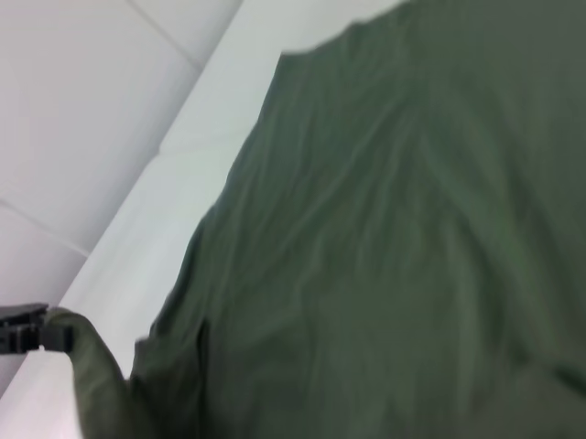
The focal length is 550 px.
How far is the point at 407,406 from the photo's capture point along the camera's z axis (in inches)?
12.83

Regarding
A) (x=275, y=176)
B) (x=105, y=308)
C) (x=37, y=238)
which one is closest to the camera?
(x=275, y=176)

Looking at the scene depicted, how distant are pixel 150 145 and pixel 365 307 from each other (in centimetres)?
72.0

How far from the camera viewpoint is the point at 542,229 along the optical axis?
0.33 meters

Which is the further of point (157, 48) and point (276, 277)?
point (157, 48)

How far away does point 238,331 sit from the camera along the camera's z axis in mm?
489

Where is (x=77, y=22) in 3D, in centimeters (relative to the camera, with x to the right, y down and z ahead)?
(-36.4, -33.0, 92.5)

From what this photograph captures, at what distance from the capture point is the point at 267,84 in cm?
78.1

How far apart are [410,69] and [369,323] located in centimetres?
26.5

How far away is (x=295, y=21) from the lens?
838 mm

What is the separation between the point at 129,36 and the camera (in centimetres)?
98.4

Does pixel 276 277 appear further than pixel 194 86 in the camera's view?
No

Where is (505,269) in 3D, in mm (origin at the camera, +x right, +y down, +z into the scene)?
(125, 28, 335)

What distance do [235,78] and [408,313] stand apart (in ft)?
2.03

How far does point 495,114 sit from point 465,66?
7.8 cm

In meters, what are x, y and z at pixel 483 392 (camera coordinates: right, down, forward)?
(0.098, 0.090, 0.295)

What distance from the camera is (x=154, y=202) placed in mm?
834

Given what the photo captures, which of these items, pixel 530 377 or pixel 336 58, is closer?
pixel 530 377

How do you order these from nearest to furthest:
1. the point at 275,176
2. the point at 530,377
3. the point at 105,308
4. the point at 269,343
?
the point at 530,377, the point at 269,343, the point at 275,176, the point at 105,308

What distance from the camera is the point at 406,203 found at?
432 mm

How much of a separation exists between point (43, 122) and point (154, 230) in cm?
29.6

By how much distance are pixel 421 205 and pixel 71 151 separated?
0.69m

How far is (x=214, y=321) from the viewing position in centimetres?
52.4
